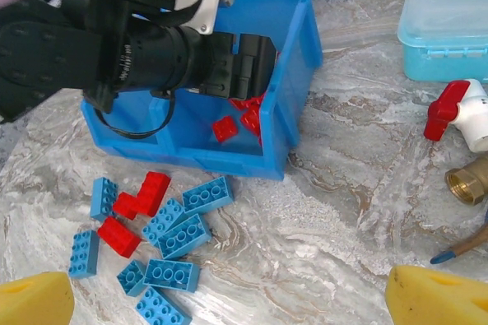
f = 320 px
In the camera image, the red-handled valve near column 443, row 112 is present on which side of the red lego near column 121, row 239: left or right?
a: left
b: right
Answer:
b: right
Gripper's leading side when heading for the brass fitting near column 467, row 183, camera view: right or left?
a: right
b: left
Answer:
a: right
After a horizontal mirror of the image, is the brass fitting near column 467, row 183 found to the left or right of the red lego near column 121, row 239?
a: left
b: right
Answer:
a: left
